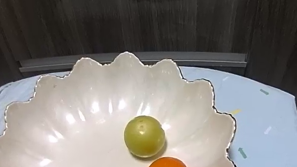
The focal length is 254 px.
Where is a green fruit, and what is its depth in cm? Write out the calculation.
Location: (144, 136)
Opposite edges: (124, 141), (164, 133)
Apparent size = √((164 − 124)² + (141 − 133)²) = 41 px
Physical size ≈ 4.7 cm
Distance = focal length × physical size / apparent size = 254 × 4.7 / 41 = 29.1 cm
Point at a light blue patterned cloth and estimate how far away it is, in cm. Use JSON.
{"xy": [259, 151], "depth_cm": 30.7}
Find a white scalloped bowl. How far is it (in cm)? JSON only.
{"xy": [62, 151], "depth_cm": 30.9}
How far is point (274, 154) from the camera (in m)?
0.30
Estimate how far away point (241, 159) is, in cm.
30.2
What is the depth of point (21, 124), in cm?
28.6
